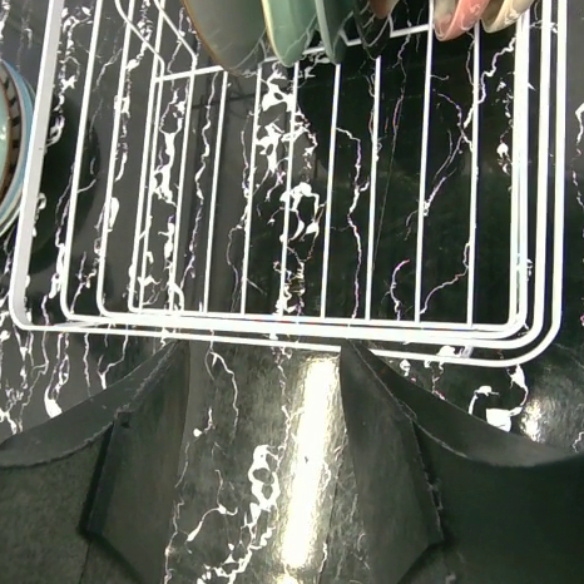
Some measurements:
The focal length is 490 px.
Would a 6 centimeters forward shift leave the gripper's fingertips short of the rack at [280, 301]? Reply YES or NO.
YES
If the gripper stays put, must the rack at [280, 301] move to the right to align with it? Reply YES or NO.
NO
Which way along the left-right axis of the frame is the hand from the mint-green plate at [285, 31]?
left
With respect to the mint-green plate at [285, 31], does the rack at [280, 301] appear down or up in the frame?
down
